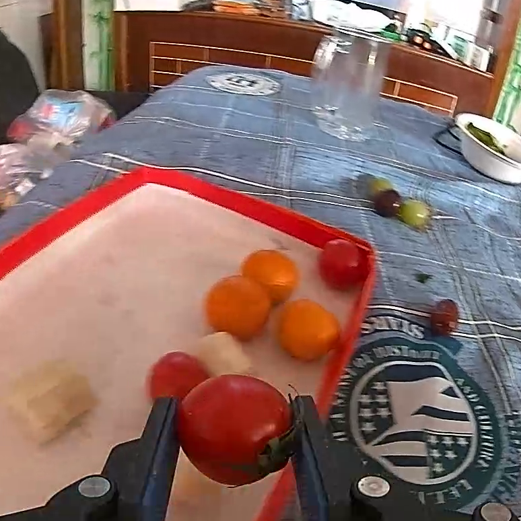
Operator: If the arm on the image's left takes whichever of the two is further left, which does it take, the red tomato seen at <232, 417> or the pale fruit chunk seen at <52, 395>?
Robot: the pale fruit chunk
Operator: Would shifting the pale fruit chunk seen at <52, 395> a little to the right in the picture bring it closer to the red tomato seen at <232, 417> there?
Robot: yes
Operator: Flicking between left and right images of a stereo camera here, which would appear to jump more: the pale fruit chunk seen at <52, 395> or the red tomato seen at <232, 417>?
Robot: the red tomato
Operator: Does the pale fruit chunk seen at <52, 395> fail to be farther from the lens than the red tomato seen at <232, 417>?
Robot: no
